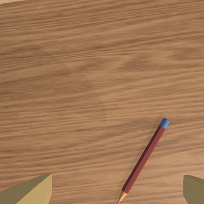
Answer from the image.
Relative to the camera, pixel (134, 104) sits at a depth of nine inches.
The camera is separated from pixel (132, 200) by eight inches.
The pencil seen at (143, 158) lies at a distance from pixel (69, 143) of about three inches.
The camera sees the pencil seen at (143, 158) at a depth of eight inches.
From the look of it, pixel (170, 86) is nine inches from the camera.
